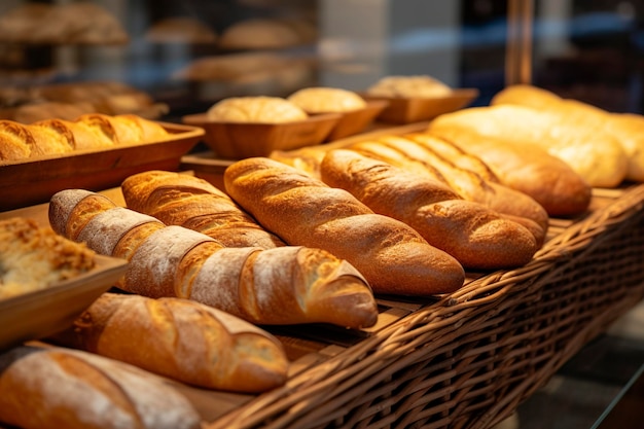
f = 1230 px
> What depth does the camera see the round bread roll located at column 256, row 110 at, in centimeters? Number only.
152.2
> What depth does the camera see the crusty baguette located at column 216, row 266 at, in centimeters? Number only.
113.8
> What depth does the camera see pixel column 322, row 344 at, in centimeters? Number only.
114.2
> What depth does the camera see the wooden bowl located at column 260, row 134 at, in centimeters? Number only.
148.4
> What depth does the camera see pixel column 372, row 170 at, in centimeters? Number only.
135.6
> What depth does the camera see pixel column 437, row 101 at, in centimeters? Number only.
186.1
